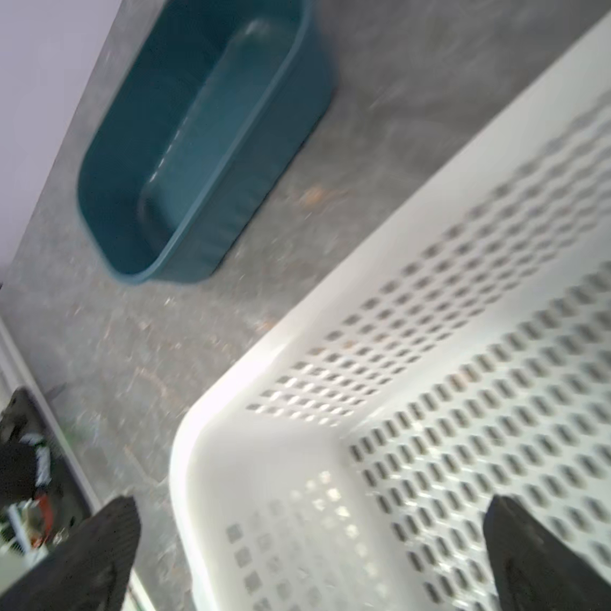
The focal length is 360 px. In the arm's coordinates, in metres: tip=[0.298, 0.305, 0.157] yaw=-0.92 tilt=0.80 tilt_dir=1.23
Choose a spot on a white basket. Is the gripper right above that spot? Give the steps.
White basket: pixel (560, 343)
Where the gripper would land: (422, 438)
Gap right in the image: about 0.075 m
Gap up in the image: about 0.050 m
Image right, in the arm's axes = (cos(yaw), sin(yaw)) = (cos(-0.92), sin(-0.92)) = (0.606, -0.796)
Image up, in the arm's axes = (-sin(yaw), cos(yaw)) = (0.796, 0.606)
Move = gap right * image right + gap up * image up = 0.075 * (0.606, -0.796) + 0.050 * (0.796, 0.606) = (0.085, -0.029) m
Target = tip + move = (0.298, 0.305) + (0.085, -0.029) = (0.383, 0.276) m
Distance to move = sqrt(0.085^2 + (-0.029)^2) = 0.090 m
Lined up (within 0.02 m)? 0.090 >= 0.02, so no
